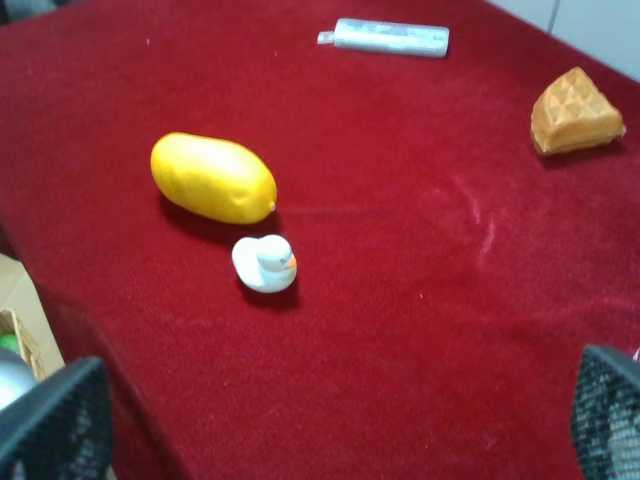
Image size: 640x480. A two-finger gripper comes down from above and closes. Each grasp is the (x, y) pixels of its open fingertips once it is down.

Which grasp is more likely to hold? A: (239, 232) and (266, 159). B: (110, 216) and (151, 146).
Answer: A

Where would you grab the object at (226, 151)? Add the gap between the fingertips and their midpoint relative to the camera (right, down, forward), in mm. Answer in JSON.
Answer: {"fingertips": [[187, 217], [268, 162]], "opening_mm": 89, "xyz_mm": [-74, -45, 501]}

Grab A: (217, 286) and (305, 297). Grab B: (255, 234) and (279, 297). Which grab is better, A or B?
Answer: B

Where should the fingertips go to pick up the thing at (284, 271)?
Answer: [[228, 279], [300, 259]]

